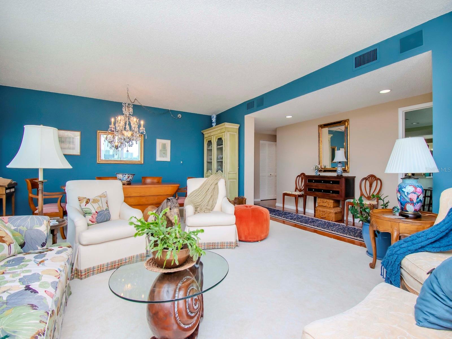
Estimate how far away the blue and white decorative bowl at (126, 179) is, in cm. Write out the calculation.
Opposite edges: (115, 174), (134, 174)
Actual size: about 33.8 cm
Apparent size = 134 - 115 = 19 px
Focal length: about 230 px
Distance from the camera = focal length * actual size / apparent size = 230 * 33.8 / 19 = 409.2 cm
